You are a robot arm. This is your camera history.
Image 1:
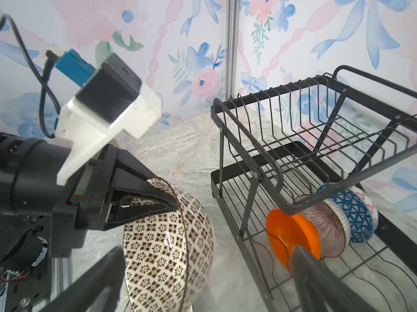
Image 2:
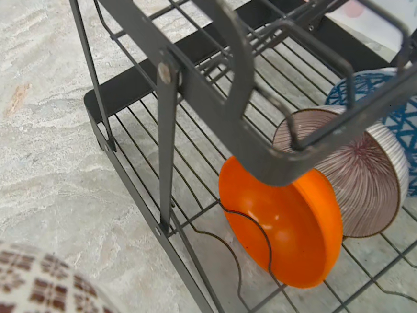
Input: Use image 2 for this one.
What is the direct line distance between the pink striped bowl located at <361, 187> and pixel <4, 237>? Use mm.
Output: around 350 mm
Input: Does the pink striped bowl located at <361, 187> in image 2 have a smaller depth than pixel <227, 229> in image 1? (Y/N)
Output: Y
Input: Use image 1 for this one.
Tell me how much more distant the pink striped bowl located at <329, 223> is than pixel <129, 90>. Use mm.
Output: around 237 mm
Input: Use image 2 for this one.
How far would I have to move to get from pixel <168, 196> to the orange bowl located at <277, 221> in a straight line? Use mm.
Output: around 137 mm
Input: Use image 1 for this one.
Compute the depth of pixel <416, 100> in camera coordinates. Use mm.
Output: around 347 mm
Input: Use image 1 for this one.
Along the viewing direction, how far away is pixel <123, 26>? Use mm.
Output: around 501 mm
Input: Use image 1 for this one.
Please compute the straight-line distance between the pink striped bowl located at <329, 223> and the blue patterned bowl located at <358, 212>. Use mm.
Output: around 52 mm
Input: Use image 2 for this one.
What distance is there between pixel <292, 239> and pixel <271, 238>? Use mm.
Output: around 22 mm
